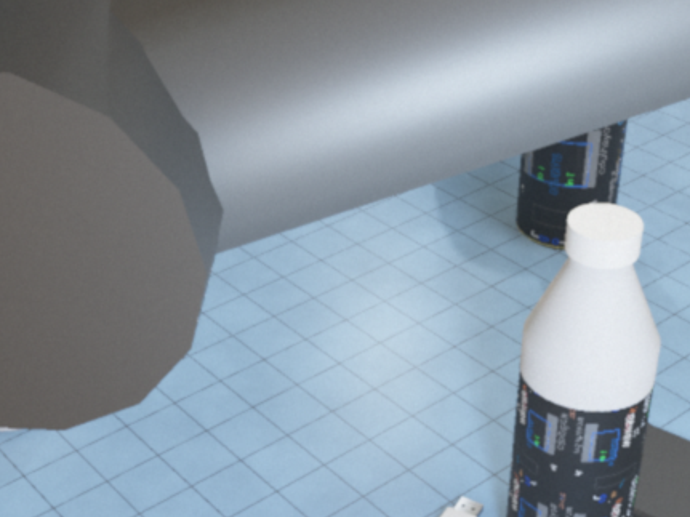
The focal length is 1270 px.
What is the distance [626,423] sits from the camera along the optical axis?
544mm

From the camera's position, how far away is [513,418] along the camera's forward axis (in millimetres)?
705

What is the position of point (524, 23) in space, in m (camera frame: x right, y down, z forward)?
(0.034, -0.044, 0.240)

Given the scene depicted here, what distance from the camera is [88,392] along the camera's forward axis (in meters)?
0.25

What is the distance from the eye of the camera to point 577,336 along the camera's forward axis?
0.53 metres

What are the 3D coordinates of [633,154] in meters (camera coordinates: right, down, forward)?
(0.217, -0.078, 0.968)

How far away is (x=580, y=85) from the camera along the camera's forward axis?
249mm

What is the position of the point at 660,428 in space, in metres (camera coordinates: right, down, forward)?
(0.169, 0.091, 0.685)

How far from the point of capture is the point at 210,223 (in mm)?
238

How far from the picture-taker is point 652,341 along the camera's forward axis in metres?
0.54

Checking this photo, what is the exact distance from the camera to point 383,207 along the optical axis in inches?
35.52

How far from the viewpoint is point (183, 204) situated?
22.2 centimetres
